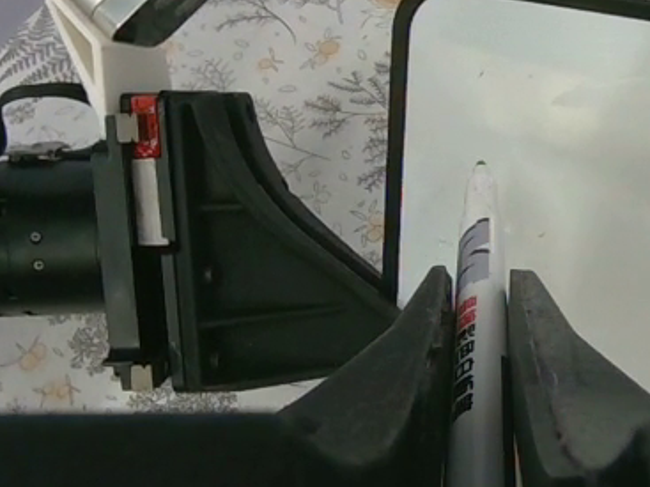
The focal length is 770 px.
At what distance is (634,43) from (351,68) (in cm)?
29.0

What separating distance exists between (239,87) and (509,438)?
425 mm

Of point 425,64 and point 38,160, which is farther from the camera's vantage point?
point 38,160

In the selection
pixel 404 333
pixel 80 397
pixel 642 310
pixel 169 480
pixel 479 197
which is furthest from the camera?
pixel 80 397

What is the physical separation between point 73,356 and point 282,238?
0.700ft

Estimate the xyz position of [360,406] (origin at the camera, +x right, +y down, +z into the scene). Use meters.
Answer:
(0.004, 0.018, 0.085)

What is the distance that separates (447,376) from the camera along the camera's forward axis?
10.5cm

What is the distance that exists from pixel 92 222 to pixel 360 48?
0.864 feet

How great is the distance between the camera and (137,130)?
0.863 ft

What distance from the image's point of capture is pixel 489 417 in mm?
103

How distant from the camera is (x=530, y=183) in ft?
0.769

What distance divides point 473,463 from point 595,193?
0.152 meters

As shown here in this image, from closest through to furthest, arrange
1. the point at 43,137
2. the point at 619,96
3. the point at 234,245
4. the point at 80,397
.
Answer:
the point at 619,96 → the point at 234,245 → the point at 80,397 → the point at 43,137

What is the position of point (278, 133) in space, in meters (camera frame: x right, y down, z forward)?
(-0.025, -0.066, 0.471)

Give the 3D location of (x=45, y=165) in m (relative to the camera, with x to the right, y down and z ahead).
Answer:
(-0.091, -0.027, 0.280)

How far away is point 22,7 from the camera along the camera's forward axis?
0.641m

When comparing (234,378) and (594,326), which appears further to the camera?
(234,378)

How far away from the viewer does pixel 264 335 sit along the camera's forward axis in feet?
0.898

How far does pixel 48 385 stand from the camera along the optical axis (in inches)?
17.11

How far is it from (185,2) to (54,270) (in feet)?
0.323

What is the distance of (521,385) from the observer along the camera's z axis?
0.092 meters

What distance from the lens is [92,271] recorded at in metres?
0.271

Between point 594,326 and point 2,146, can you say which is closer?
point 594,326
